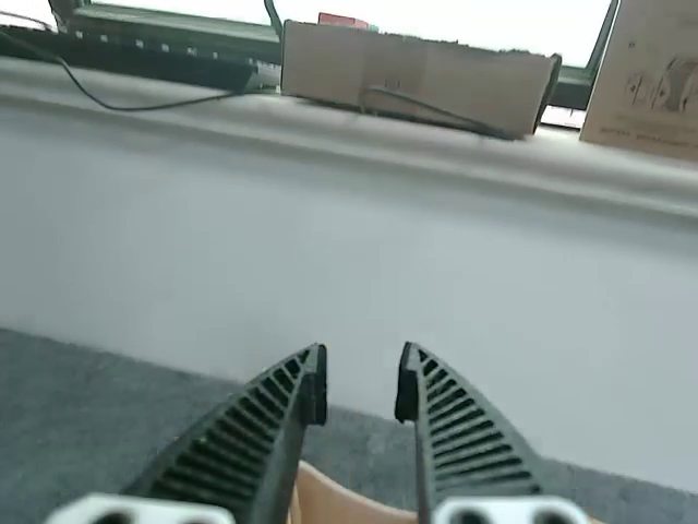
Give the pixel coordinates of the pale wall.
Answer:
(328,219)

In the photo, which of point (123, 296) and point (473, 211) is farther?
point (123, 296)

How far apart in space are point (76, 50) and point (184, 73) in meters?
0.084

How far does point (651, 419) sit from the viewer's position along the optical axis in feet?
1.324

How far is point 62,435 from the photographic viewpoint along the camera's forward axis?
1.270ft

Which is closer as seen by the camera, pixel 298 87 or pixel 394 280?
pixel 298 87

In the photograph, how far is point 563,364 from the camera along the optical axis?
0.404 metres

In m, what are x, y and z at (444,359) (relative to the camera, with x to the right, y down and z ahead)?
(0.072, 0.084, 0.425)

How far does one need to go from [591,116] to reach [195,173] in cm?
32.2

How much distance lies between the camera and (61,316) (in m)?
0.491

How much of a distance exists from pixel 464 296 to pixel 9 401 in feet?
1.280

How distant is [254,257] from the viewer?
1.409ft

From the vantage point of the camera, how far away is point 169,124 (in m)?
0.398

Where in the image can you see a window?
(437, 16)

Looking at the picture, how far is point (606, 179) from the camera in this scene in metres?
0.325

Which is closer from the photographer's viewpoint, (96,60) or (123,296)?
(96,60)

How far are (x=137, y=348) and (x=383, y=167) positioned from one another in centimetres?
30.6

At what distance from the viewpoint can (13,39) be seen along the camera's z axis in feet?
1.192

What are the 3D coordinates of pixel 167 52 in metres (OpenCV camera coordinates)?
(-0.140, -0.151, 0.356)
